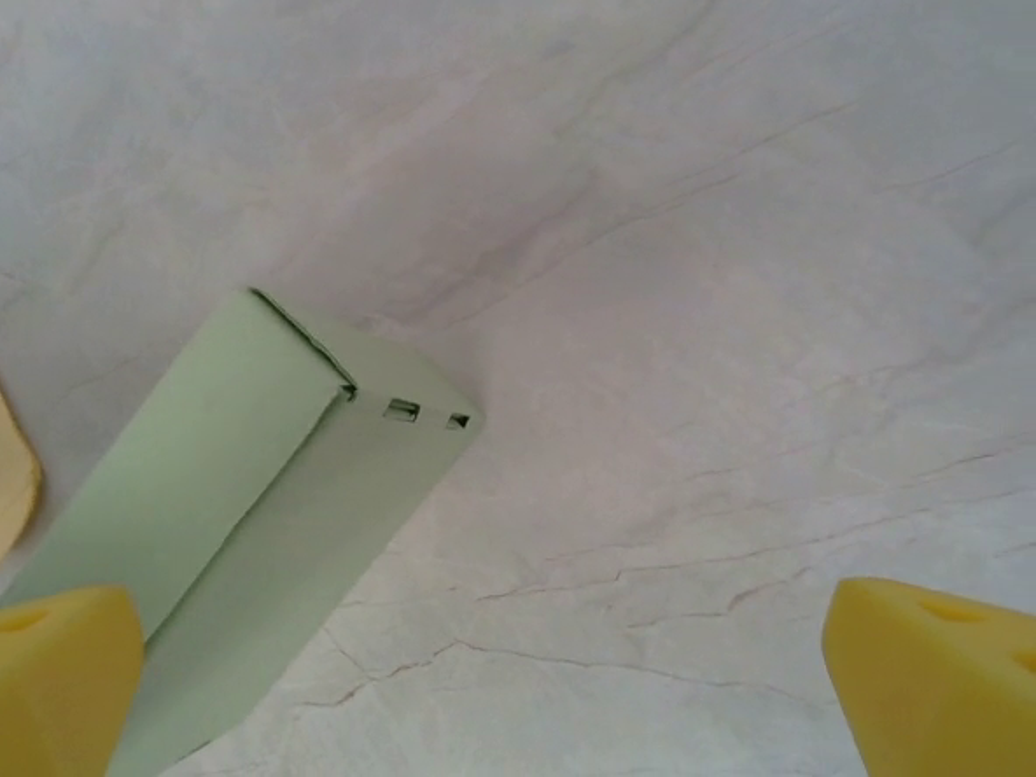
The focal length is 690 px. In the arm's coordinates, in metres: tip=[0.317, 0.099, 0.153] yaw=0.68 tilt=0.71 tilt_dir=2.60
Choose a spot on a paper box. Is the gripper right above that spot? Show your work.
Paper box: at (294, 434)
Going straight down, the gripper lands at: (600, 547)
Gap right in the picture ≈ -0.052 m
Gap up in the picture ≈ 0.031 m
Picture right, in the arm's axes = (cos(yaw), sin(yaw)) = (cos(0.68), sin(0.68)) = (0.778, 0.629)
Picture up, in the arm's axes = (-sin(yaw), cos(yaw)) = (-0.629, 0.778)
Move = gap right × picture right + gap up × picture up = -0.052 × (0.778, 0.629) + 0.031 × (-0.629, 0.778) = (-0.060, -0.009) m
Goal = tip + move = (0.317, 0.099) + (-0.060, -0.009) = (0.257, 0.090) m
Length of the move = √((-0.060)² + (-0.009)²) = 0.061 m
Lined up (within 0.02 m)? 0.061 ≥ 0.02, so no
